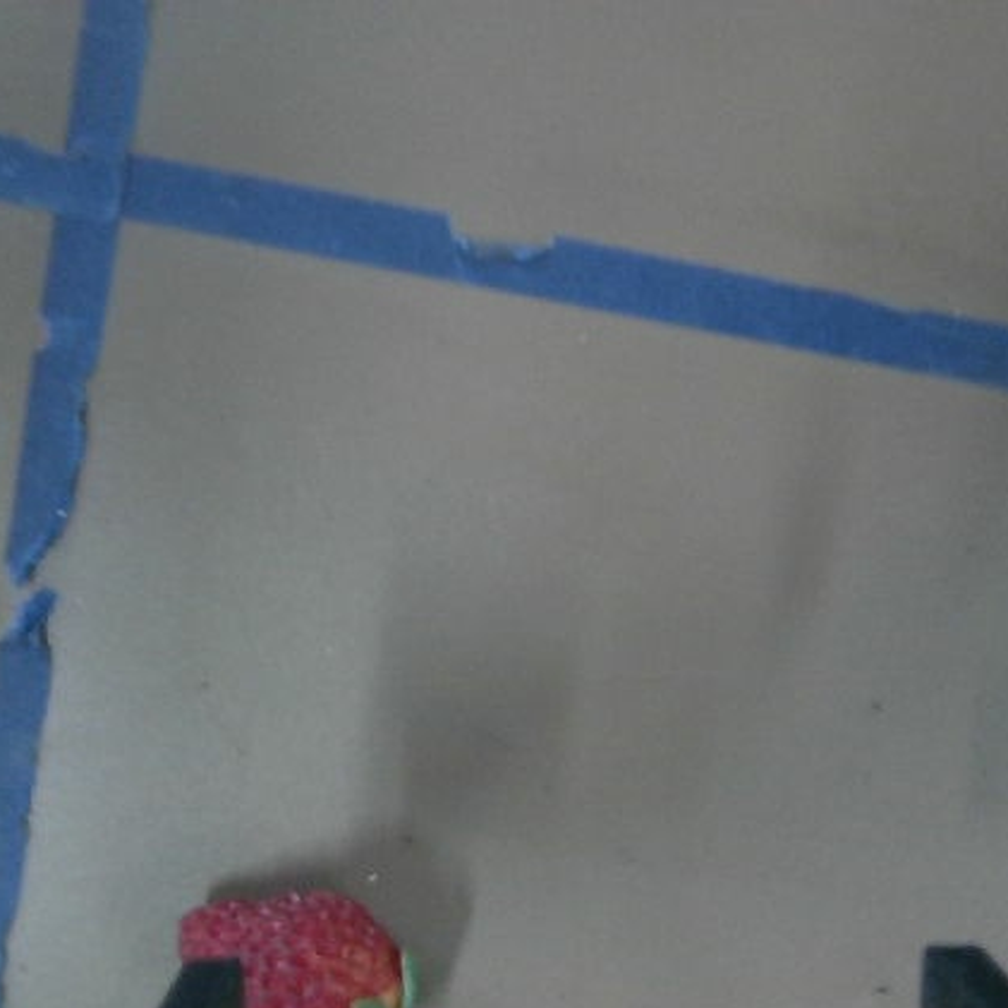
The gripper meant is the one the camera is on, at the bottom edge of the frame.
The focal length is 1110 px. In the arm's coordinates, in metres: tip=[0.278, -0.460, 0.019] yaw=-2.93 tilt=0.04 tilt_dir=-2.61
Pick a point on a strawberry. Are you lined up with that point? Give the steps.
Strawberry: at (326, 975)
Spot straight below the gripper: (559, 903)
Error right in the picture ~ -0.037 m
Error up in the picture ~ -0.001 m
Picture right, in the arm's axes = (cos(yaw), sin(yaw)) = (cos(-2.93), sin(-2.93)) = (-0.978, -0.210)
Picture up, in the arm's axes = (-sin(yaw), cos(yaw)) = (0.210, -0.978)
Move = error right * picture right + error up * picture up = -0.037 * (-0.978, -0.210) + (-0.001) * (0.210, -0.978) = (0.036, 0.009) m
Target = tip + move = (0.278, -0.460) + (0.036, 0.009) = (0.314, -0.451) m
Distance to move = sqrt(0.036**2 + 0.009**2) = 0.037 m
Lined up (within 0.02 m)? 0.037 >= 0.02, so no
